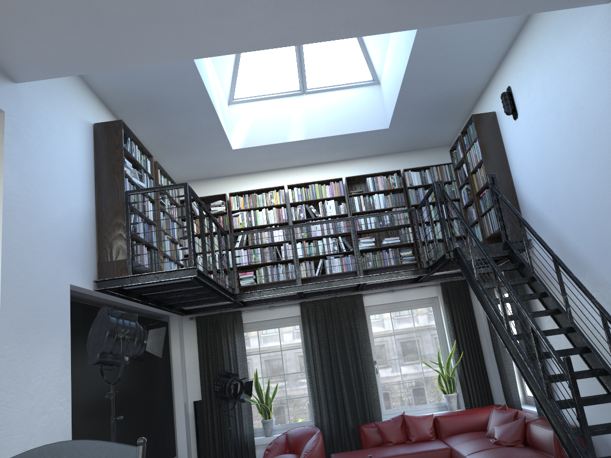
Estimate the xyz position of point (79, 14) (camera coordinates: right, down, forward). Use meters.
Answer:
(-1.42, -1.22, 3.33)

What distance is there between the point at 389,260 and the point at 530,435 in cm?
292

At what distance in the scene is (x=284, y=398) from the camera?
766 cm

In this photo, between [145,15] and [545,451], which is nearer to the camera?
[145,15]

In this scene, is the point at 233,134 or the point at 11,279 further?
the point at 233,134

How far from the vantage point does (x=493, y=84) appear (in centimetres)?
641

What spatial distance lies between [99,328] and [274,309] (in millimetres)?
4511

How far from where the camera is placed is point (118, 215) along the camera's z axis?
5.10 meters

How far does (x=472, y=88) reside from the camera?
662 cm

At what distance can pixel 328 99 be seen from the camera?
25.0 ft

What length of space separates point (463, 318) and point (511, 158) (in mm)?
2620

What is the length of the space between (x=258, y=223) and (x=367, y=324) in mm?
2194

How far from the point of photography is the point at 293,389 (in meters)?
7.69

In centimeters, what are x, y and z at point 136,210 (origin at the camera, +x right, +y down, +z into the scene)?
(-176, 3, 551)

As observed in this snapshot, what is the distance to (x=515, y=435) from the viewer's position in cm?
577

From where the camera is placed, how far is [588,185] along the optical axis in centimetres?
461

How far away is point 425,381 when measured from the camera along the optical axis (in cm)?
766

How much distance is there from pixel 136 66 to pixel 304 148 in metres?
4.01

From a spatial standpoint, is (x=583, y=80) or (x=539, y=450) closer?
(x=583, y=80)

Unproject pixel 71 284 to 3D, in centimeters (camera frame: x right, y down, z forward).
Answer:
(-195, 64, 441)

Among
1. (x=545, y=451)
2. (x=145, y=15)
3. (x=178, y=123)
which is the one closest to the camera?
(x=145, y=15)

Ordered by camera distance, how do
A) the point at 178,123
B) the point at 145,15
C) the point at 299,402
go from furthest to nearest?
the point at 299,402, the point at 178,123, the point at 145,15

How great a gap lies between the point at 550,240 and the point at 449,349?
2.83 m
